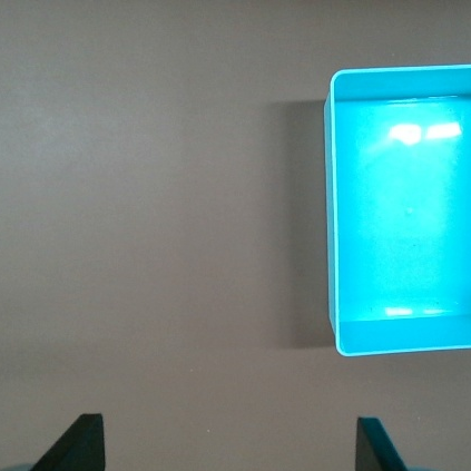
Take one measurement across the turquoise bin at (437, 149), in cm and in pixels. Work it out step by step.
Physical size ≈ 32.8 cm
Opposite edges: (437, 65), (444, 348)
Size in pixels = √((444 - 437)² + (348 - 65)²) = 283 px
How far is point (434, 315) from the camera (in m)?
0.619
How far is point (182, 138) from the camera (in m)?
0.565
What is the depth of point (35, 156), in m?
0.564
